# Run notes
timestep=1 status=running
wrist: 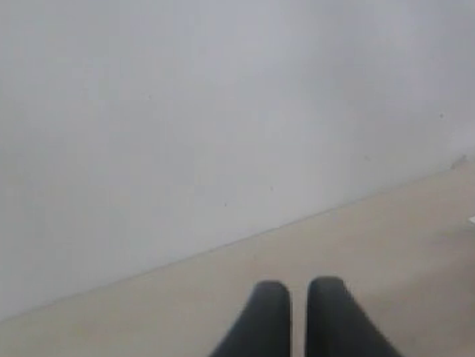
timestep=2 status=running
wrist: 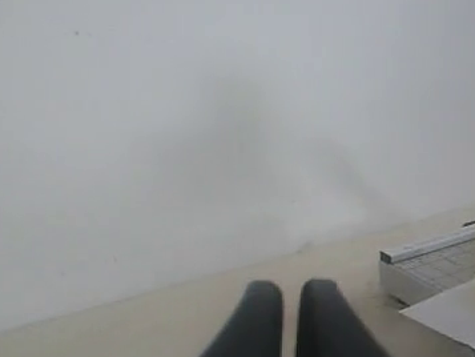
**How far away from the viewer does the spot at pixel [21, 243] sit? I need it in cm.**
66.0

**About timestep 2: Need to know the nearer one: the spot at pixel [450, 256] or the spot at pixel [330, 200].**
spot at pixel [450, 256]

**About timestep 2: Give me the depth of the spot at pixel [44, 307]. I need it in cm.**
68.4

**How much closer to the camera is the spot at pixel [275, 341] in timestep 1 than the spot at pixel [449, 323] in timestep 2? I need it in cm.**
42.2

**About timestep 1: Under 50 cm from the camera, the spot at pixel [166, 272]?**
No.

